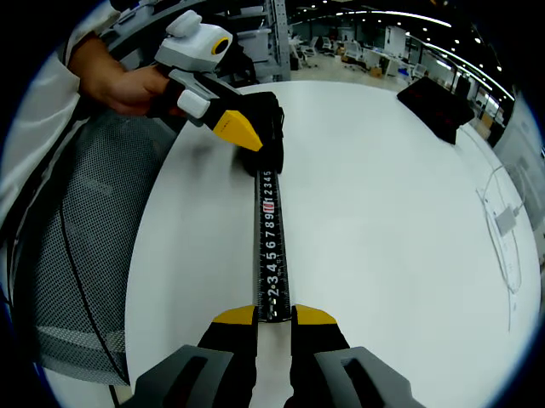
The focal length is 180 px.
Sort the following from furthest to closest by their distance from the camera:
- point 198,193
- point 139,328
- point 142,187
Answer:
point 142,187 → point 198,193 → point 139,328

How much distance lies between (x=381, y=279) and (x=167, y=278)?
20.5cm

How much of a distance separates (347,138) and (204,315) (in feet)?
0.927

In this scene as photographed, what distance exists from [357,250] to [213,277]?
13.4cm

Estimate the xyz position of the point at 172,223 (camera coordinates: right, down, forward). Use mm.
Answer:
(-117, 7, 182)

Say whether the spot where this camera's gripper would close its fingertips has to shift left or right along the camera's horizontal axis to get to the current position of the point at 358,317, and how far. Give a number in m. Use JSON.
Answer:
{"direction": "right", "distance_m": 0.066}

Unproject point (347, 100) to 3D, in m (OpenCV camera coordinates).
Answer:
(0.159, -0.253, 0.309)

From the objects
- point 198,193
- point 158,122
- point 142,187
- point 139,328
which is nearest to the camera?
point 139,328

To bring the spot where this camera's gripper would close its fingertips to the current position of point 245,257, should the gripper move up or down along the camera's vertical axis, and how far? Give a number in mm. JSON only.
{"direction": "up", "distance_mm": 25}

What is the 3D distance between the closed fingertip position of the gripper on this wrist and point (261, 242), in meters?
0.046

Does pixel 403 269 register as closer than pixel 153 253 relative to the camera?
Yes

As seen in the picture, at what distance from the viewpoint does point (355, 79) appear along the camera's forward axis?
2113mm

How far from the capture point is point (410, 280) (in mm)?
131

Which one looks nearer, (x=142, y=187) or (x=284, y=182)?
(x=284, y=182)

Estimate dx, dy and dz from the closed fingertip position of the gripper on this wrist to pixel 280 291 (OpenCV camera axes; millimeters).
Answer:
(0, -10, -8)

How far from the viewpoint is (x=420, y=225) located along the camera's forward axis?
0.157m

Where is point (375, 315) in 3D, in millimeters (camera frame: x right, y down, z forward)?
(86, 85, 121)

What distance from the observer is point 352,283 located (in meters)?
0.138

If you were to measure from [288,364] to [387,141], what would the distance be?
32.1 centimetres

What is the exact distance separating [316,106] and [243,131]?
0.218 m

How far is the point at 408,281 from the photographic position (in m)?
0.130

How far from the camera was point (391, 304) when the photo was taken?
123 mm

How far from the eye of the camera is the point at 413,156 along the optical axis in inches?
8.41

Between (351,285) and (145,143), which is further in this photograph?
(145,143)

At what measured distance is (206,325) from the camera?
12.7 centimetres

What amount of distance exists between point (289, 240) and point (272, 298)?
0.203 ft

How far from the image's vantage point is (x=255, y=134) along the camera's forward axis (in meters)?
0.164
